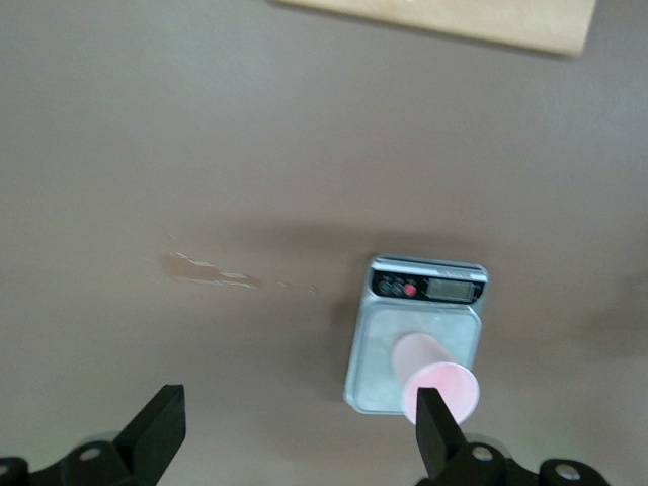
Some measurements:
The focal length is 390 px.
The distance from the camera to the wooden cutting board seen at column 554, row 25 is 15.7in.
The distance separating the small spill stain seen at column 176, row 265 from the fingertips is 12.6in.
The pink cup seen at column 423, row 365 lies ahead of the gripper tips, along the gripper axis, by 8.6in.
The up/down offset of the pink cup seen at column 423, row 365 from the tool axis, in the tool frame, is 2.9in down.
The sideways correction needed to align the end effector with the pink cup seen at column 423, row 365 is 4.1in to the right.
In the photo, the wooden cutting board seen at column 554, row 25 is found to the right of the gripper.
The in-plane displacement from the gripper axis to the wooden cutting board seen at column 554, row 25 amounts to 9.6in to the right and 10.6in up.
